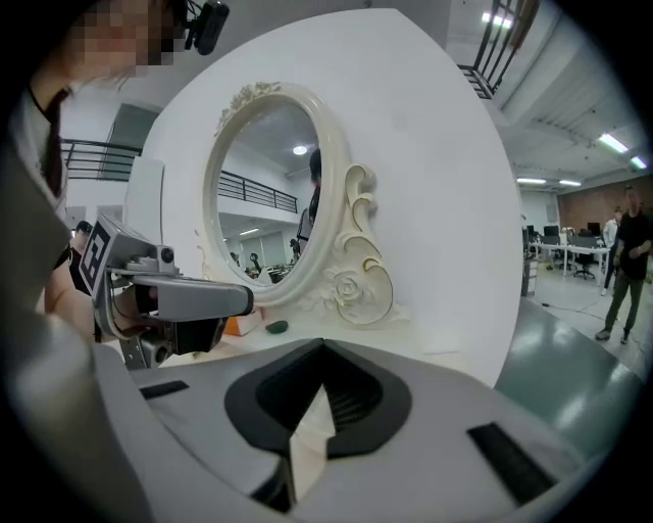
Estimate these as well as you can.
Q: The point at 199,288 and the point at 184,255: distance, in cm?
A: 77.2cm
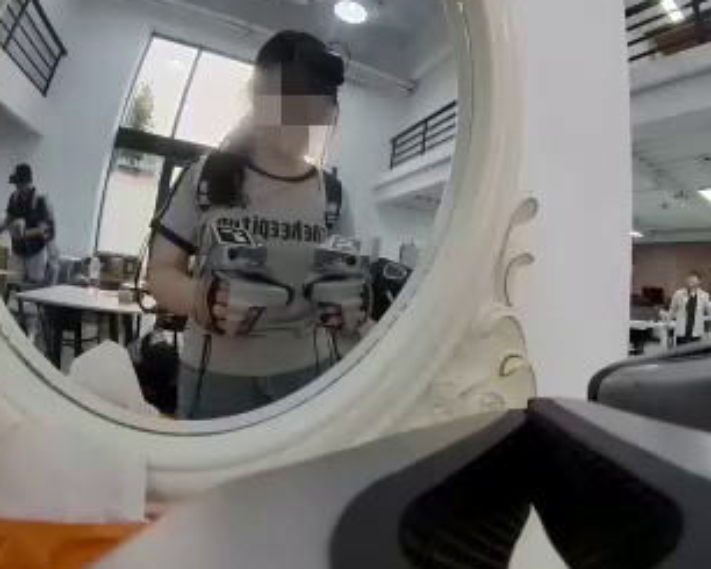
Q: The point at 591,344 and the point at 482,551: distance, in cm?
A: 46.7cm
